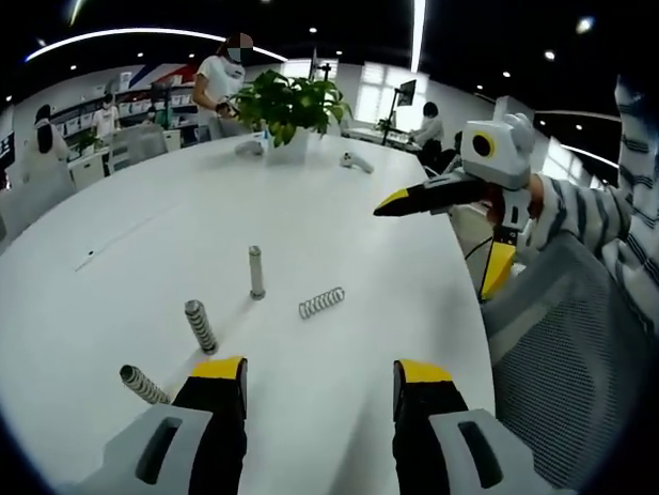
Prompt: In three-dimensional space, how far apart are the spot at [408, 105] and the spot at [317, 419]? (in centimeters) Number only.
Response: 300.4

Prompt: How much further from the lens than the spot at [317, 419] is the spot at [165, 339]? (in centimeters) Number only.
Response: 2.6

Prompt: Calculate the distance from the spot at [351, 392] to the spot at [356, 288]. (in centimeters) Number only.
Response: 12.7

